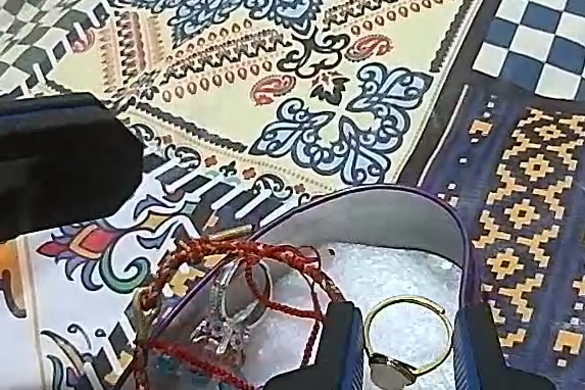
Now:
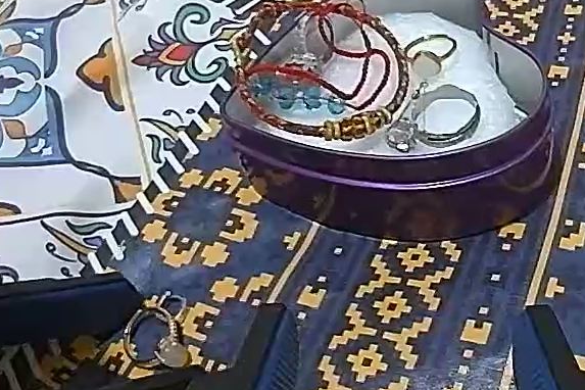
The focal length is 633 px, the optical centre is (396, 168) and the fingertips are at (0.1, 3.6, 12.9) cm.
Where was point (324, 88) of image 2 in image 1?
[237, 387]
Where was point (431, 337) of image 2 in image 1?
out of view
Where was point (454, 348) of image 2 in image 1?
out of view
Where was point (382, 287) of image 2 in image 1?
out of view
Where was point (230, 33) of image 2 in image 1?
[156, 220]
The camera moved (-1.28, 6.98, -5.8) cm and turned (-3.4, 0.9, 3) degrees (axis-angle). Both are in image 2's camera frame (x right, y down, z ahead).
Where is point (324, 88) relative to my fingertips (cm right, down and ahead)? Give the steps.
Same point in image 1: (237, 387)
Lens distortion: large, but it has little effect on this depth
Without the rotation = (237, 387) rotated by (3.4, -0.9, -3) degrees = (240, 355)
Disparity in y = 355 - 88 = 267 px
Pixels from centre = 355 - 168 = 187 px
Depth = (focal length × move down - pixels from centre × move ahead) / disparity = (633 × 6.98 - 187 × (-5.8)) / 267 = (4418.34 - (-1084.6)) / 267 = 5502.94 / 267 = 20.6 cm
Right of the camera = (x - centre x) × depth / focal length = (324 - 396) × 20.6 / 633 = -2.3 cm
Down from the camera = (y - centre y) × depth / focal length = (88 - 168) × 20.6 / 633 = -2.6 cm
Offset = (right, down, depth) - fingertips = (-2.3, -2.6, 20.6) - (0.1, 3.6, 12.9) = (-2.4, -6.2, 7.7) cm
Between the fingers? no
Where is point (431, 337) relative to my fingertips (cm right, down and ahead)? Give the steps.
Same point in image 1: out of view, so can't triangulate
Depth ≈ 16.1 cm
Right of the camera = (x - centre x) × depth / focal length = (431 - 396) × 16.1 / 633 = 0.9 cm
Down from the camera = (y - centre y) × depth / focal length = (337 - 168) × 16.1 / 633 = 4.3 cm
Offset = (right, down, depth) - fingertips = (0.9, 4.3, 16.1) - (0.1, 3.6, 12.9) = (0.8, 0.7, 3.2) cm
Between the fingers? no
